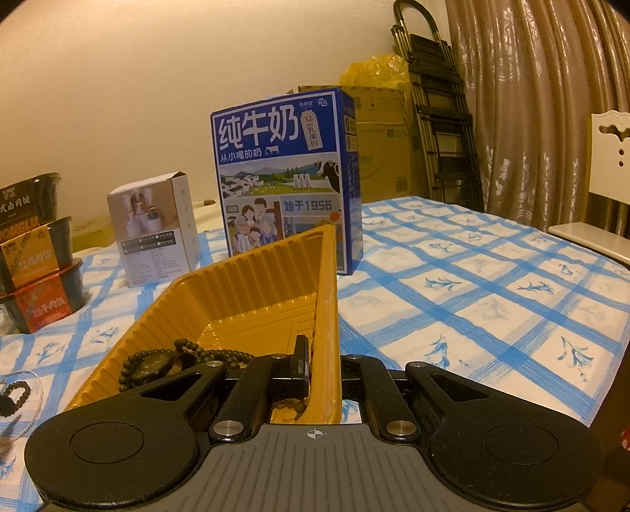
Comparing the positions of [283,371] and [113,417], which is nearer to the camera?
[113,417]

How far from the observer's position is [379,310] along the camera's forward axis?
1.122ft

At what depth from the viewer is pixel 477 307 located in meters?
0.320

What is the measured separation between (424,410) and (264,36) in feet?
5.044

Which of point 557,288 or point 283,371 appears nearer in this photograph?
point 283,371

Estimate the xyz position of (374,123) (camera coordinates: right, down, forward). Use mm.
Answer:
(192, -478, 844)

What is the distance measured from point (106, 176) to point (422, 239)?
1250 mm

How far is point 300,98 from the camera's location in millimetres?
364

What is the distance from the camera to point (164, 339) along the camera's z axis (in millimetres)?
248

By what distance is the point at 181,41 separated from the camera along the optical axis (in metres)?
0.919

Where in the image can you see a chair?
(606, 189)

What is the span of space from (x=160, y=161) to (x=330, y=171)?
1.028m

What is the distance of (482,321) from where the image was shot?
0.290 meters

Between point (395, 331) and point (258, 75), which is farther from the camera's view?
point (258, 75)

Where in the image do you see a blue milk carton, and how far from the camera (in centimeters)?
(284,181), 42.5 centimeters

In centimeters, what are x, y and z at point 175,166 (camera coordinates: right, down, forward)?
(-60.0, -46.1, 111.7)

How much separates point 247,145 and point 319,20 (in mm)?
1294

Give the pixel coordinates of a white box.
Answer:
(158, 232)

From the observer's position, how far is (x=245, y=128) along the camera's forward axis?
1.345ft

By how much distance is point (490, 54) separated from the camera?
1.100 metres
